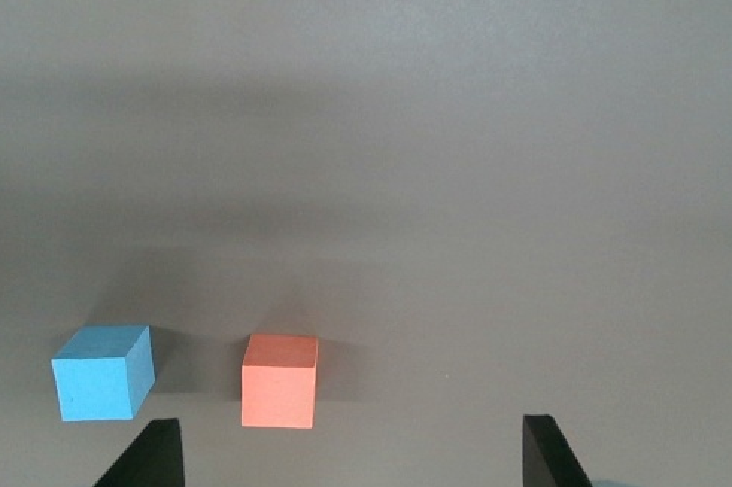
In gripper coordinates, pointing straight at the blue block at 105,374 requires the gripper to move down.
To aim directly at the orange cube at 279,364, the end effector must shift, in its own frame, down.
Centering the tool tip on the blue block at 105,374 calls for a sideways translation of 222mm left.
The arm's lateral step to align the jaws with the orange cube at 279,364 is 81mm left.
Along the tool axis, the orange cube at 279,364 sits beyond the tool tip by 319mm.
